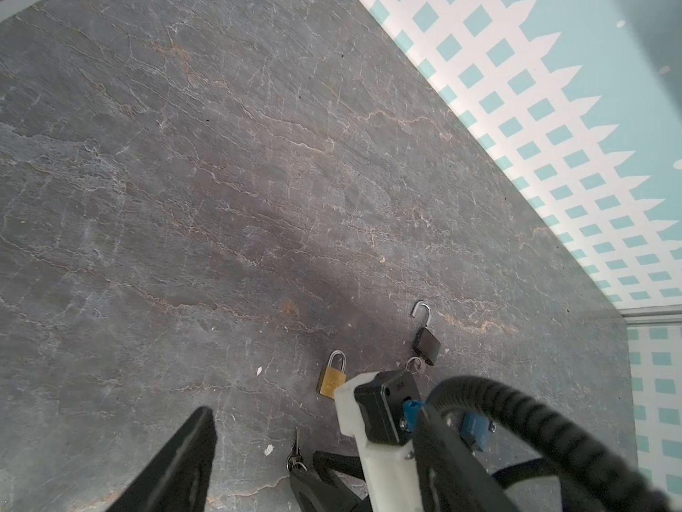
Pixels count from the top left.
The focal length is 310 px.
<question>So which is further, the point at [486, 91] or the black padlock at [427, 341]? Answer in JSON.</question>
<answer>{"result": "point at [486, 91]"}</answer>
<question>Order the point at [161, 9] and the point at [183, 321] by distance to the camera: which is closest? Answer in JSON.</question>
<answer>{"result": "point at [183, 321]"}</answer>
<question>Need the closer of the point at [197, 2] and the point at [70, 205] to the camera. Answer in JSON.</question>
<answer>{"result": "point at [70, 205]"}</answer>
